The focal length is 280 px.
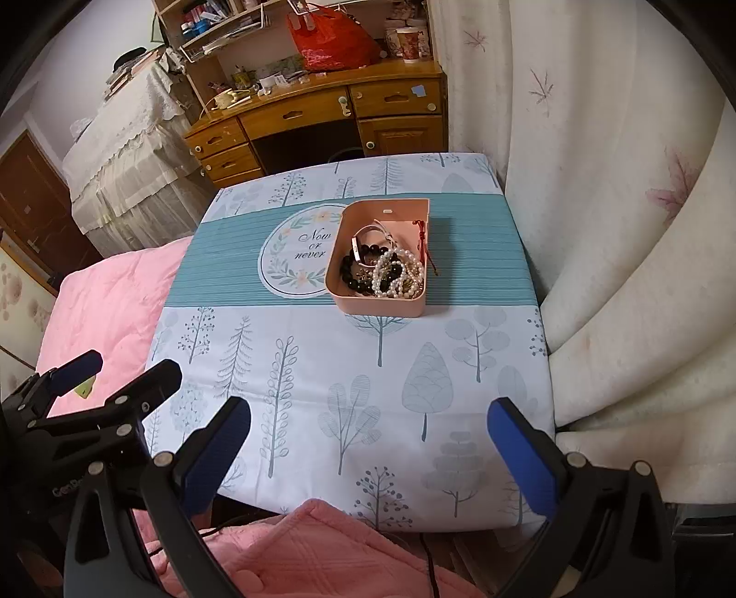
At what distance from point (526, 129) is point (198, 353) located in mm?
596

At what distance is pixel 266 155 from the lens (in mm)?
1138

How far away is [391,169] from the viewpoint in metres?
0.515

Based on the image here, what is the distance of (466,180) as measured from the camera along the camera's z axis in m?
0.468

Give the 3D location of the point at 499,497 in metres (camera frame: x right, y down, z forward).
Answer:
(0.145, 0.202, 0.242)

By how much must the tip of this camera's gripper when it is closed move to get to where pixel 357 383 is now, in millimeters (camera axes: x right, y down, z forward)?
(-16, 45, 206)

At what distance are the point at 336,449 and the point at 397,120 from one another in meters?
1.095

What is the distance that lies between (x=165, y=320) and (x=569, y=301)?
66.0 centimetres

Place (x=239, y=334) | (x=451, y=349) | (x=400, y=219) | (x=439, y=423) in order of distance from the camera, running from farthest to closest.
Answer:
1. (x=400, y=219)
2. (x=239, y=334)
3. (x=451, y=349)
4. (x=439, y=423)

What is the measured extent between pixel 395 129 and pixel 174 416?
114.7 centimetres

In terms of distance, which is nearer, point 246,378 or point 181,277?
point 246,378

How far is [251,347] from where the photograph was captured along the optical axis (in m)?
0.387

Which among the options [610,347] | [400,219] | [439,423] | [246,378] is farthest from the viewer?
[400,219]

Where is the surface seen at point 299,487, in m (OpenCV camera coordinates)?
(-0.084, 0.205, 0.286)

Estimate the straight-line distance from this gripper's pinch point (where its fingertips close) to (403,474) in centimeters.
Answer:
20.6

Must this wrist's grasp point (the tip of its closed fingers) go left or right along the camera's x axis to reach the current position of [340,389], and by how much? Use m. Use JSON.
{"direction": "left", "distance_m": 0.036}

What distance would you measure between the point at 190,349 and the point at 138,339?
442 millimetres

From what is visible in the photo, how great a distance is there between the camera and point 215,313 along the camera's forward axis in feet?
1.416

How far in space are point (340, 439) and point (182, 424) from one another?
26.6 cm

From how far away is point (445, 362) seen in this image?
0.327 m

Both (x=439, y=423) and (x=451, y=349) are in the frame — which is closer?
(x=439, y=423)

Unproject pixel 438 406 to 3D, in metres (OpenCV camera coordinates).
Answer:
(0.079, 0.103, 0.306)

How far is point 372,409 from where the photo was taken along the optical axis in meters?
0.318

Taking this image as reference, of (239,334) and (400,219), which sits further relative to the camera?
(400,219)

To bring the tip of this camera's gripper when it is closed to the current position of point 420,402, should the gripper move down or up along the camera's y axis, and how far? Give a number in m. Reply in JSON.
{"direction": "down", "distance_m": 0.062}

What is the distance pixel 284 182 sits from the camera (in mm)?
569

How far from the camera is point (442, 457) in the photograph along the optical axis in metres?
0.278
